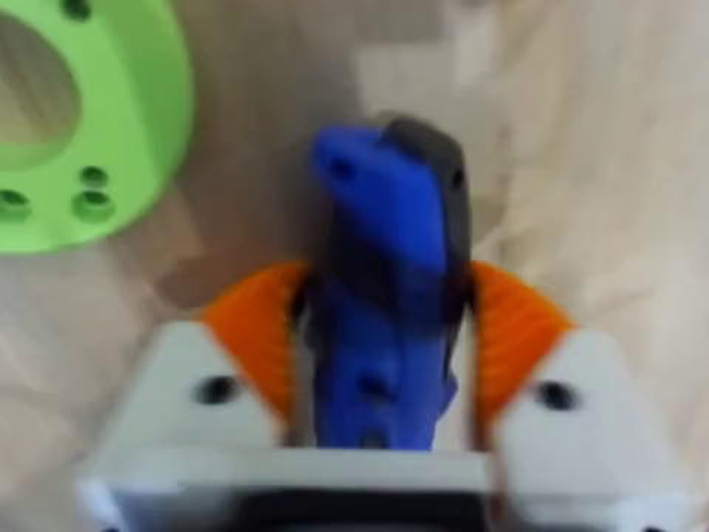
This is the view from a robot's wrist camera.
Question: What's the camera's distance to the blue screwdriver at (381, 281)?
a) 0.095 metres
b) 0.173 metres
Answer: b

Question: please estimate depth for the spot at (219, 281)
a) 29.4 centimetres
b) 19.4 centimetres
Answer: b

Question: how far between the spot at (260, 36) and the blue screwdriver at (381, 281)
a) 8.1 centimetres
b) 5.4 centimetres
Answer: a

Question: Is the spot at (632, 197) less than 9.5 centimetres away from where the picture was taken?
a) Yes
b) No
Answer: b

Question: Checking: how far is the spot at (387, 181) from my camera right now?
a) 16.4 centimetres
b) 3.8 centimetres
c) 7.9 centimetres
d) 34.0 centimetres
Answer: a

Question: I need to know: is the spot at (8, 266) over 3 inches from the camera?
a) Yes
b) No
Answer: a

